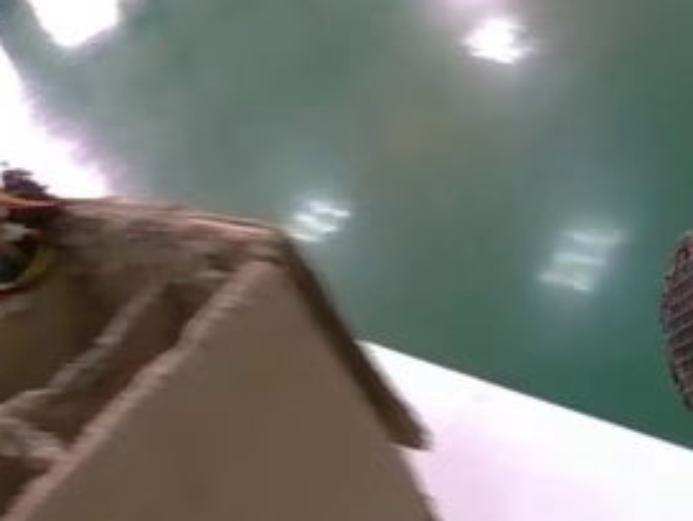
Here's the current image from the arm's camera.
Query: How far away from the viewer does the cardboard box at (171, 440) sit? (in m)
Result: 0.36
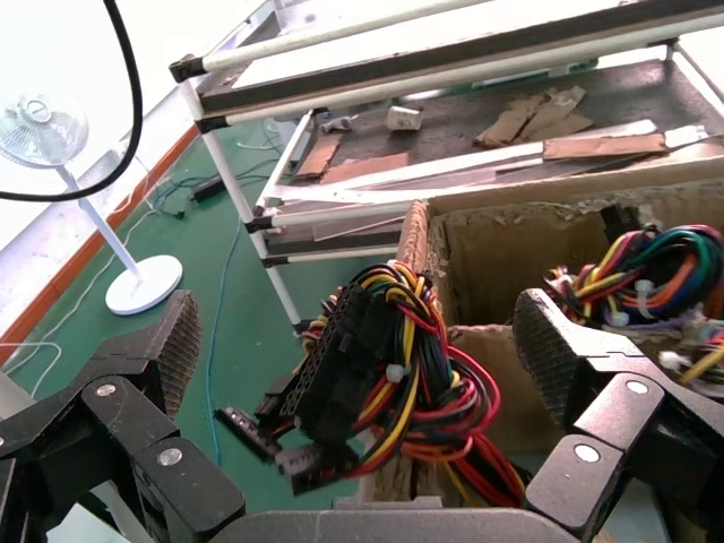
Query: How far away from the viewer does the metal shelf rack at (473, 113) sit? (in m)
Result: 1.51
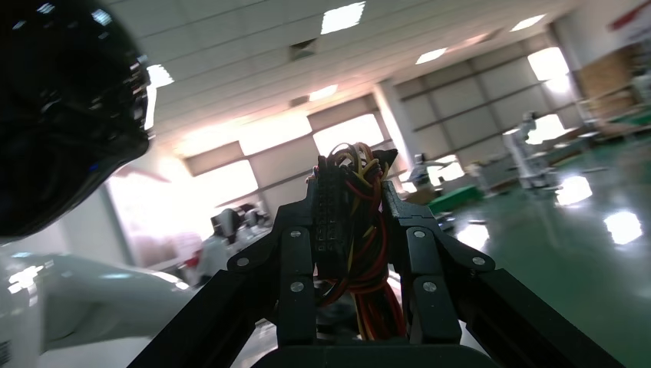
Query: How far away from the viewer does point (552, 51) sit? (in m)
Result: 7.86
